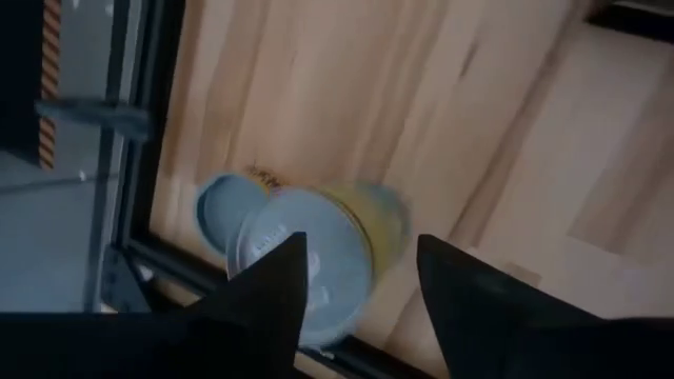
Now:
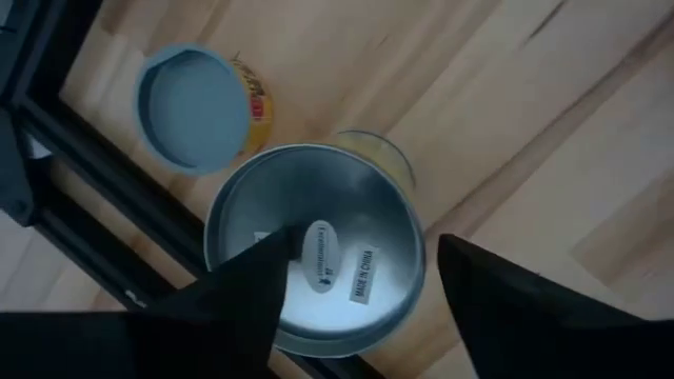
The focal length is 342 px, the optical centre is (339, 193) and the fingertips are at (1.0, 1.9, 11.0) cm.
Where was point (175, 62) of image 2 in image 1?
[215, 186]
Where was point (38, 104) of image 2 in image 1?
[138, 241]
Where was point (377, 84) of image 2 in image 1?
[361, 147]
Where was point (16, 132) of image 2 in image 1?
[129, 265]
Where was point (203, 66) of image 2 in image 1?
[234, 184]
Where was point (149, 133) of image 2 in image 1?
[207, 236]
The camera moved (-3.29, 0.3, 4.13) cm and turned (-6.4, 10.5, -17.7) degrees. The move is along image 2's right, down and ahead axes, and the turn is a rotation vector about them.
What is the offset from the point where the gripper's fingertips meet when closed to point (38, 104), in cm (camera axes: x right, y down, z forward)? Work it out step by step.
In image 1: (138, 241)
Lens distortion: small, but the shift is too small to rely on once the turn is undone
Depth ≈ 19.0 cm
Right of the camera ≈ -16.9 cm
Down from the camera ≈ -5.0 cm
From the fingertips = (right, down, depth) - fingertips = (-16.9, -5.0, 19.0) - (1.0, 1.9, 11.0) = (-17.9, -6.9, 8.0) cm
Between the fingers? no
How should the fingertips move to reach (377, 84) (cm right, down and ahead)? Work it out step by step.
In image 1: (361, 147)
Lens distortion: small
Without the rotation = (361, 147) rotated by (6.4, -10.5, 17.7) degrees = (318, 107)
Shift in x = 318 - 377 = -59 px
Pixels from centre = 318 - 339 = -21 px
Depth = (focal length × move right - pixels from centre × move ahead) / shift = (342 × (-3.29) - (-21) × 4.13) / (-59) = (-1125.18 - (-86.73)) / (-59) = -1038.45 / (-59) = 17.6 cm
Right of the camera = (x - centre x) × depth / focal length = (377 - 339) × 17.6 / 342 = 2.0 cm
Down from the camera = (y - centre y) × depth / focal length = (84 - 193) × 17.6 / 342 = -5.6 cm
From the fingertips = (right, down, depth) - fingertips = (2.0, -5.6, 17.6) - (1.0, 1.9, 11.0) = (1.0, -7.5, 6.6) cm
Between the fingers? no
